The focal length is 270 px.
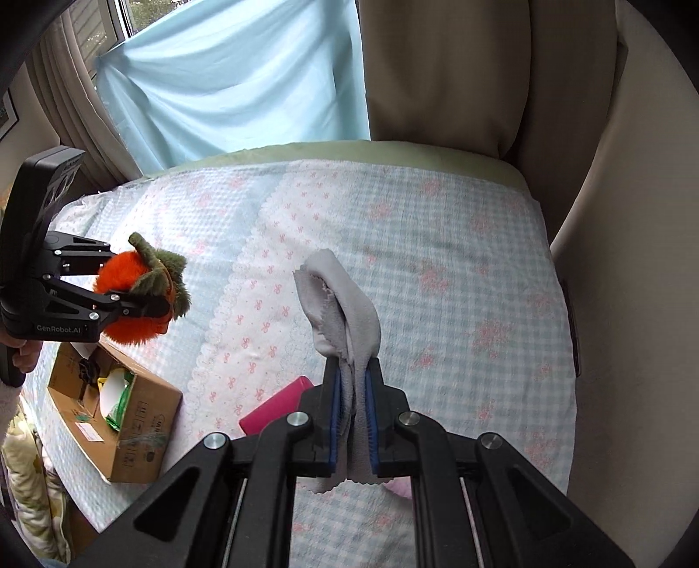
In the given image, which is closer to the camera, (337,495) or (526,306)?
(337,495)

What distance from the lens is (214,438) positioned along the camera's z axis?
6.2 cm

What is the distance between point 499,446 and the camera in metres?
0.058

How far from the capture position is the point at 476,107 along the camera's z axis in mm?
418

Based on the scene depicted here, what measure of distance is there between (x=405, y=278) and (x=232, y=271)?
278 millimetres

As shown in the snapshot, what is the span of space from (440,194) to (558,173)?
34.9 cm

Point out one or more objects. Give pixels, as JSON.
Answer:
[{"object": "grey cloth", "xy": [339, 302]}]

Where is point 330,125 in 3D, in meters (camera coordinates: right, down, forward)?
(-0.067, -0.573, 0.761)

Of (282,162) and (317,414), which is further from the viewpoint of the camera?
(282,162)

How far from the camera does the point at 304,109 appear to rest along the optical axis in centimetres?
71.4

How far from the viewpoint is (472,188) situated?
438 millimetres

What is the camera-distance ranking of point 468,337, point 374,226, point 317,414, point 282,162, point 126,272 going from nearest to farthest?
point 317,414 → point 126,272 → point 468,337 → point 374,226 → point 282,162

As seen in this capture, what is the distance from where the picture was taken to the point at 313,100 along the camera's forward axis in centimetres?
68.3

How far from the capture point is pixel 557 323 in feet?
0.952

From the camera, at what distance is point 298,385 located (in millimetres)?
275

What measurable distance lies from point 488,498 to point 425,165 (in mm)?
561

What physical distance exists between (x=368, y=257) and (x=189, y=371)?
0.321 m

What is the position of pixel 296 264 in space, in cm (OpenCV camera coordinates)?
(-8.1, -5.1, 40.0)
